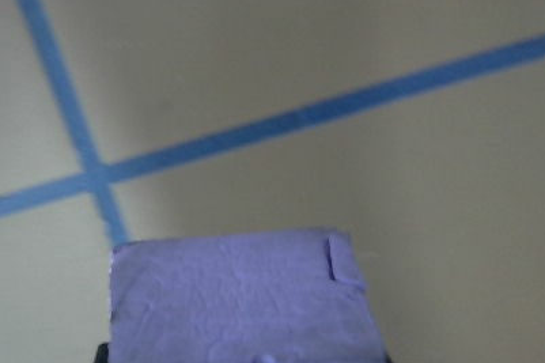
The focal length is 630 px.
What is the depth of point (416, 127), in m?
0.281
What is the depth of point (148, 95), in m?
0.279
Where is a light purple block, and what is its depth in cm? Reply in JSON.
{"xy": [246, 351], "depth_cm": 13.5}
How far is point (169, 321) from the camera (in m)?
0.143
